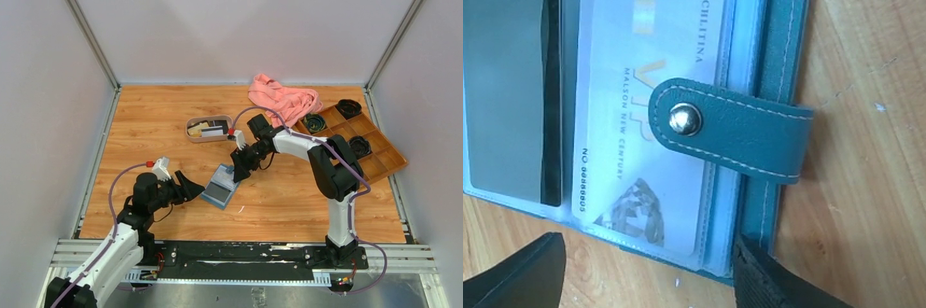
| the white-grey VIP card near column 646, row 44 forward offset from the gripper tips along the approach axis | 2 in |
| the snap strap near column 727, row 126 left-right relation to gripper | right |
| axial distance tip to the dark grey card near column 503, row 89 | 3 in |
